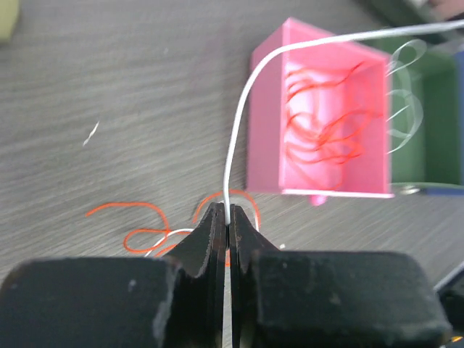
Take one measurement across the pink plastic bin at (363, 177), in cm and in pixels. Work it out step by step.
Physical size ≈ 16.0 cm
Edges: (249, 119), (386, 119)
Size in pixels = 386 − 249 = 137 px
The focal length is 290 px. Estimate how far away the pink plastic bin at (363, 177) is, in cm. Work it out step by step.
Distance = focal length × physical size ÷ size in pixels = 290 × 16.0 ÷ 137 = 33.9 cm
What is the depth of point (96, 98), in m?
0.260
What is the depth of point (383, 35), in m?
0.362
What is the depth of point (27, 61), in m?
0.239
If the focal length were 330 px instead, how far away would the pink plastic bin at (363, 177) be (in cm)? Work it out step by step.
Distance = focal length × physical size ÷ size in pixels = 330 × 16.0 ÷ 137 = 38.5 cm
